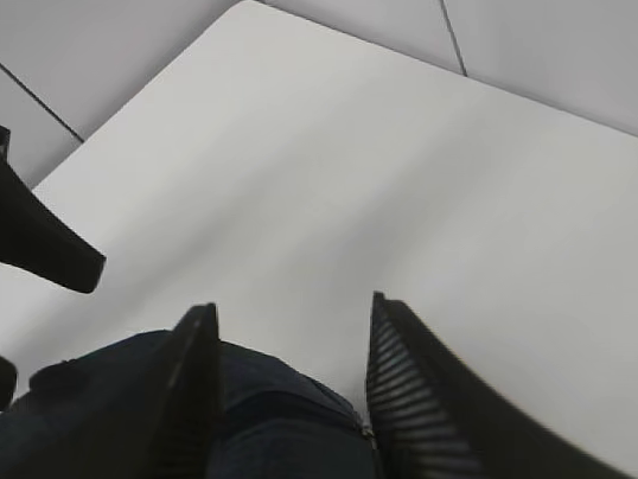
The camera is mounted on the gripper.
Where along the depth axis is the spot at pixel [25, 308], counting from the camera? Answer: about 63.3 cm
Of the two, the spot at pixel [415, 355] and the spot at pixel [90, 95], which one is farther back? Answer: the spot at pixel [90, 95]
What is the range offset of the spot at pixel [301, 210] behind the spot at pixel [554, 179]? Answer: about 10.1 cm
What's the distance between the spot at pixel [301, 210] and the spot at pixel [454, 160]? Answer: about 14.0 cm
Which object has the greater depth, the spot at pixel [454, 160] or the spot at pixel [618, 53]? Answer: the spot at pixel [454, 160]
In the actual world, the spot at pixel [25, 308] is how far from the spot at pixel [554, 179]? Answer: about 54.5 cm
